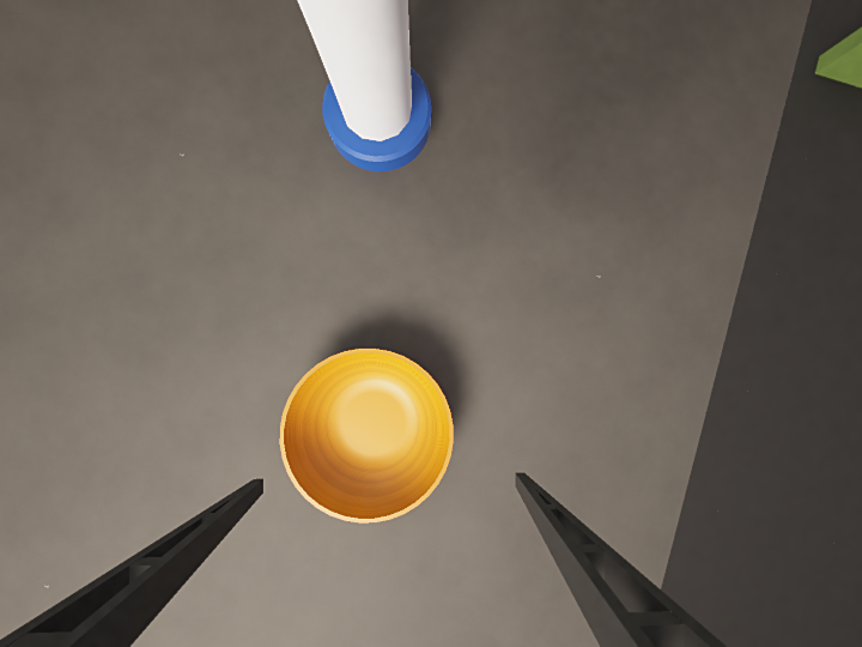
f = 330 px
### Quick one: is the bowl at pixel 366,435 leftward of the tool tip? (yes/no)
yes

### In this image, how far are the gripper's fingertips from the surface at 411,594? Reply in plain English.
The separation between the fingertips and the surface at 411,594 measures 21.5 centimeters.

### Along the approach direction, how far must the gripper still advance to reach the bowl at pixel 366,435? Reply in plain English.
Along the gripper's pointing direction, the bowl at pixel 366,435 lies ahead of the fingertips by 13.9 centimeters.

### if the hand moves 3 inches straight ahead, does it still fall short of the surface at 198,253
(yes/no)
yes

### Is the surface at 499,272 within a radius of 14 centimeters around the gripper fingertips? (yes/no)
no

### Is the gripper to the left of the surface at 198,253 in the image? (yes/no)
no

